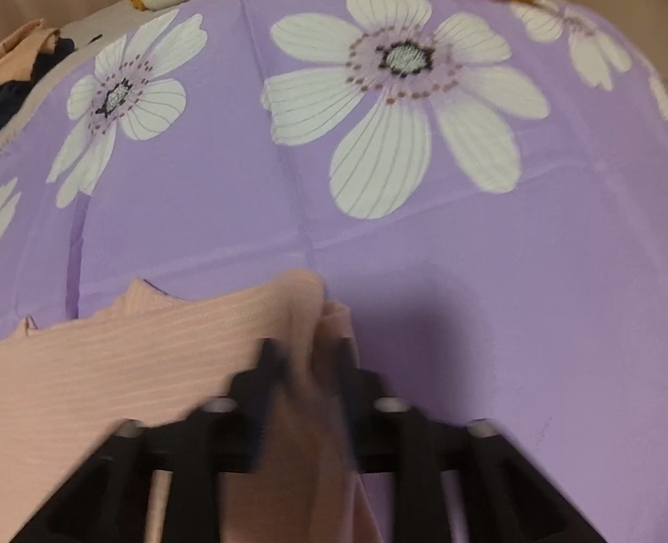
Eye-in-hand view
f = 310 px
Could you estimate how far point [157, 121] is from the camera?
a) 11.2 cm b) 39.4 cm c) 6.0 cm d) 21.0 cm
d

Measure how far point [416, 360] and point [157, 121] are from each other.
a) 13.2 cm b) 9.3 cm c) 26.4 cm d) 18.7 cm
c

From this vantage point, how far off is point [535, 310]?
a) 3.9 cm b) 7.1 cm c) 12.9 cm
c

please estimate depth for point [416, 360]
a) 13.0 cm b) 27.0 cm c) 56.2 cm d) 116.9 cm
a

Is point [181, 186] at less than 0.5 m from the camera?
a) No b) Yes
b

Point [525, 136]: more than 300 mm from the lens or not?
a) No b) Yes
a

